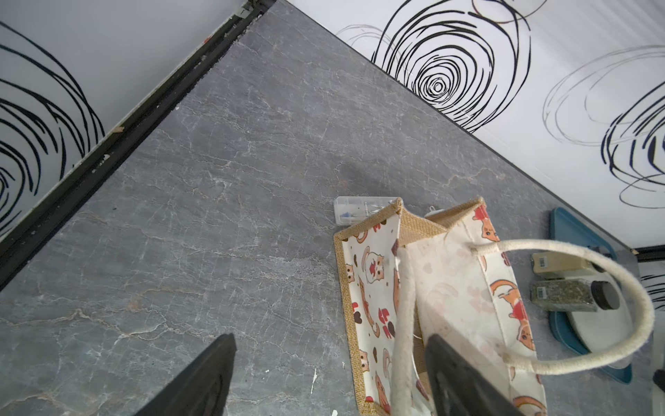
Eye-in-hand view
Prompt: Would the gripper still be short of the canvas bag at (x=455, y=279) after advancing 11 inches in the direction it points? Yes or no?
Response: No.

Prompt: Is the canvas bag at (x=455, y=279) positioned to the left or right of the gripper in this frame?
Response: Right.

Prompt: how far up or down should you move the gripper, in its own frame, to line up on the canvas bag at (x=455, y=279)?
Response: 5.2 inches down.

